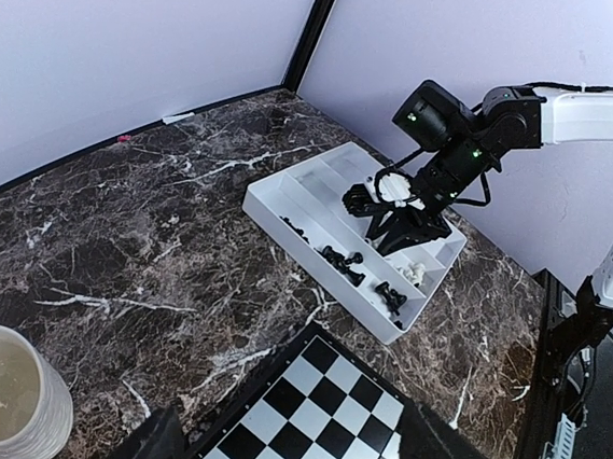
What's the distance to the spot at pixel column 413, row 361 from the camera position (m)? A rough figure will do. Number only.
0.42
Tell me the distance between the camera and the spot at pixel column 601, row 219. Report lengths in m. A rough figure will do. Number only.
0.59
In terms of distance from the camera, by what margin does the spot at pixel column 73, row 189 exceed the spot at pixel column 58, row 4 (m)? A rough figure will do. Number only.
0.10
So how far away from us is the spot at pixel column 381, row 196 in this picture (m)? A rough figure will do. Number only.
0.41
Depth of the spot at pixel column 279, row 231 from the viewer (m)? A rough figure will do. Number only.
0.46
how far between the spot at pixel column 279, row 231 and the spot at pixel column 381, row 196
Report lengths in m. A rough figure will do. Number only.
0.13
